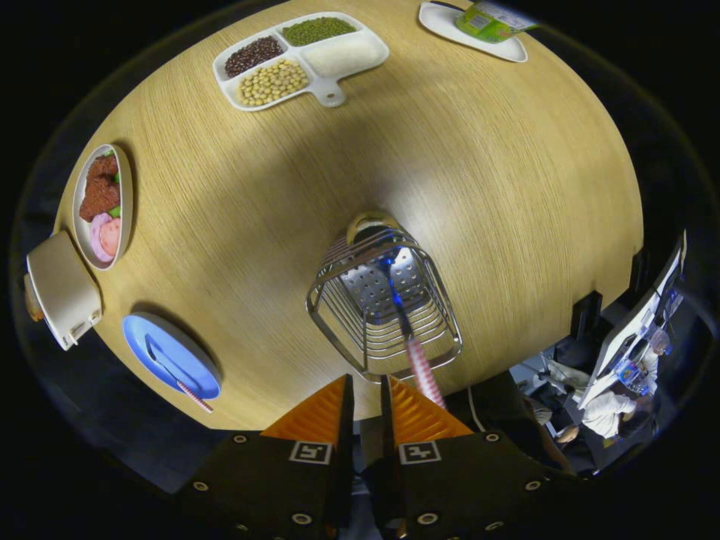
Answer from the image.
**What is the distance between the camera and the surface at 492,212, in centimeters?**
20.4

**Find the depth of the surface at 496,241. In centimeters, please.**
21.7

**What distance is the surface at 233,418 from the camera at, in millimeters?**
390

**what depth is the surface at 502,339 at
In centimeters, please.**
27.8

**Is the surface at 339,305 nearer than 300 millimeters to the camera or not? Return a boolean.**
True

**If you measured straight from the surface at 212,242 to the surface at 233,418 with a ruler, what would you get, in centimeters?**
45.5

